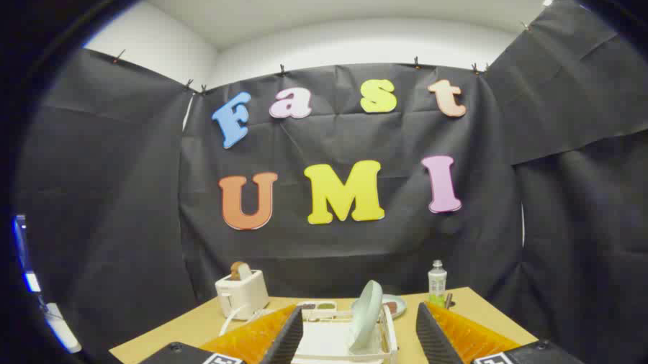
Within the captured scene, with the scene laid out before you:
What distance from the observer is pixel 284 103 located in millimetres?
1164

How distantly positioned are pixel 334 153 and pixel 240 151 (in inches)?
19.22

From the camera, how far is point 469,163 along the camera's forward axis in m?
0.95

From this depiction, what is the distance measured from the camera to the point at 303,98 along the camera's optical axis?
45.53 inches

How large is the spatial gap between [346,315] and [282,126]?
1.00m

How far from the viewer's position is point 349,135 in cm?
108.6

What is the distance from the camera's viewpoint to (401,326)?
0.52m

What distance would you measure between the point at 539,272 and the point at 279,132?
1.47m

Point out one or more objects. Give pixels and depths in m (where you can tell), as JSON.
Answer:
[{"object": "bottle", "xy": [437, 283], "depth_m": 0.576}, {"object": "white toaster", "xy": [241, 292], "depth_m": 0.643}, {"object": "small white basket", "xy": [320, 310], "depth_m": 0.684}, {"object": "pale green plate", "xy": [366, 313]}, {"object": "small dish", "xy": [399, 303], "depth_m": 0.664}, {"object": "white dish rack", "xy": [330, 345], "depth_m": 0.447}]

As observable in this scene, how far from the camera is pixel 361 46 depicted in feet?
4.16

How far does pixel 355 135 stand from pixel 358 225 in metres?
0.48

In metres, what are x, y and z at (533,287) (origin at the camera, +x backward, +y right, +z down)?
(-0.617, 0.948, 0.519)

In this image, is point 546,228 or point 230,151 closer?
point 546,228

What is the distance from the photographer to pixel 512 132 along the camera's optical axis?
87.3cm

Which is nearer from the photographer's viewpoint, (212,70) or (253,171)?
(253,171)

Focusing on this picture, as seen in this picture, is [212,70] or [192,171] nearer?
[192,171]

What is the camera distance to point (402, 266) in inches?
35.62

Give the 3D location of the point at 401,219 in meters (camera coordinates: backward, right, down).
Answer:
(-0.957, 0.335, 0.181)
